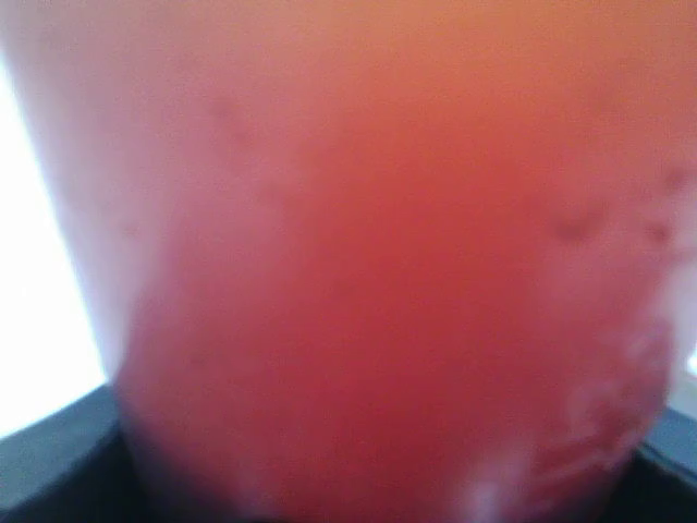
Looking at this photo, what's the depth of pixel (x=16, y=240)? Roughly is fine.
approximately 19 cm
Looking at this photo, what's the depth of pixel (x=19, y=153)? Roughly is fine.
approximately 23 cm
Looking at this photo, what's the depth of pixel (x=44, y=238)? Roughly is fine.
approximately 19 cm
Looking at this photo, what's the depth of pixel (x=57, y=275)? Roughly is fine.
approximately 18 cm
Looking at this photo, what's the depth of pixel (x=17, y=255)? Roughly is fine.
approximately 18 cm
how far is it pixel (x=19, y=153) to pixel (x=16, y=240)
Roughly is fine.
approximately 6 cm
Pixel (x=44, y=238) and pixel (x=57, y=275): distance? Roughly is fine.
approximately 2 cm
